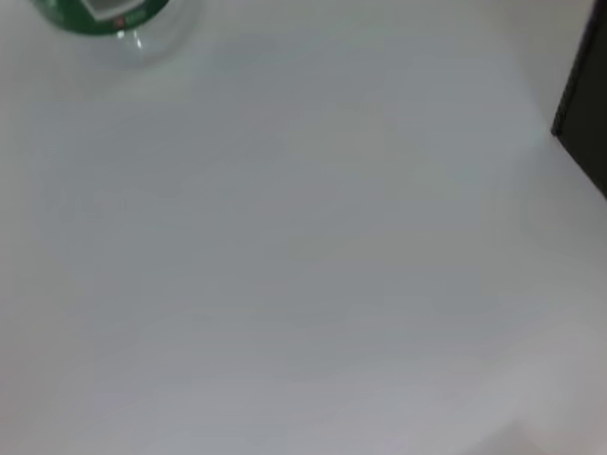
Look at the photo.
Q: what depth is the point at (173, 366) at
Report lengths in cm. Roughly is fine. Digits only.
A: 32
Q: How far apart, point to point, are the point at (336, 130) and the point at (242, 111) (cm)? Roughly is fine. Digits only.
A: 4
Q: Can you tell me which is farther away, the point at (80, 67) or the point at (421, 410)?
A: point at (80, 67)
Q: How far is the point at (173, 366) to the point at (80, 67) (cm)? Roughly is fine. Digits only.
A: 12
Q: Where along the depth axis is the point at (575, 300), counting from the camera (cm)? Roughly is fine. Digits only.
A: 31
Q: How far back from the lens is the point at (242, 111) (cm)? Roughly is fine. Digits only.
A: 34
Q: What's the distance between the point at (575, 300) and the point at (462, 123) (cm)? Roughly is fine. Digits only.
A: 7
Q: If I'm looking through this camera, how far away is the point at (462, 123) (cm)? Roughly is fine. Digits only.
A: 33
